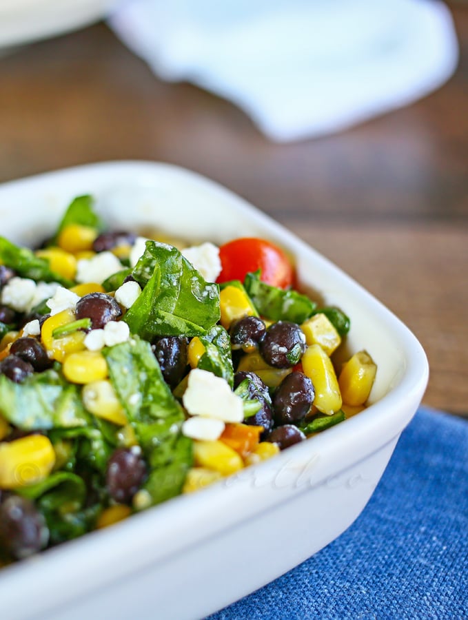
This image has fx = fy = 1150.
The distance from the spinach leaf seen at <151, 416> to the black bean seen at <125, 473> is 13 mm.
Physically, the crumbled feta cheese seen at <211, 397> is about 11 mm in length.
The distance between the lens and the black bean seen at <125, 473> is 188 mm.
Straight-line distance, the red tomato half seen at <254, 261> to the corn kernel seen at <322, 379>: 41 mm.
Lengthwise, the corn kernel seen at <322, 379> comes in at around 14 mm.
